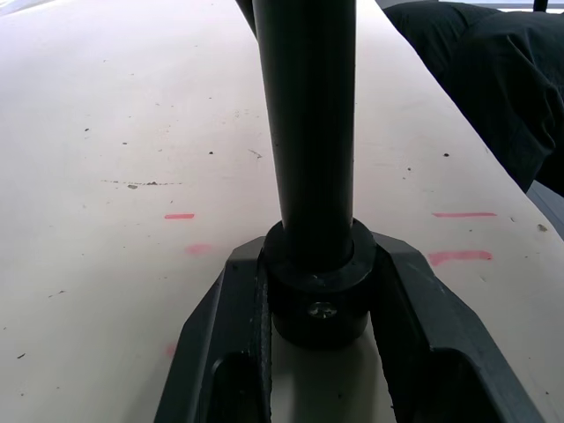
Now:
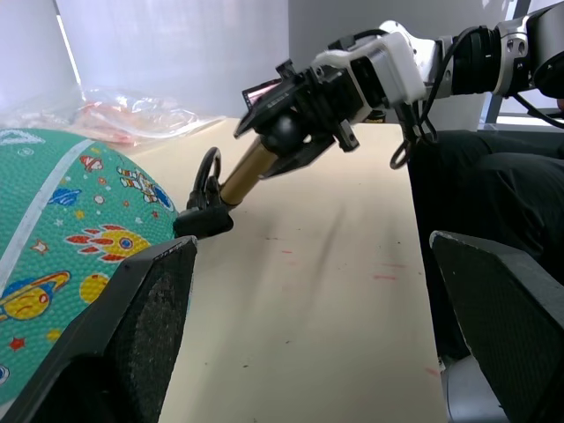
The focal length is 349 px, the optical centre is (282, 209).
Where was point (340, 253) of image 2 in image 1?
hidden
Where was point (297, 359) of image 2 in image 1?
out of view
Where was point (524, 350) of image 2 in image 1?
on the gripper
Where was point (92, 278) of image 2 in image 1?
out of view
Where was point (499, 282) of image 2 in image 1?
on the gripper
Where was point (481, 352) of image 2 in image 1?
on the gripper
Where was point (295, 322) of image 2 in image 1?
out of view
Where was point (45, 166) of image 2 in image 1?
out of view
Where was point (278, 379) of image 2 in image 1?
out of view
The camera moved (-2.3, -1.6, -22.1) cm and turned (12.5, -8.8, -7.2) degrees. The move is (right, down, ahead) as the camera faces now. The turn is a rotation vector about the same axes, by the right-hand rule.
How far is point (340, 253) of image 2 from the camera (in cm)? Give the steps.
In image 1: hidden, so can't triangulate
Depth ~ 35.0 cm
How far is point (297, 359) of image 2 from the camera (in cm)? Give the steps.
In image 1: out of view, so can't triangulate
Depth ~ 24.4 cm
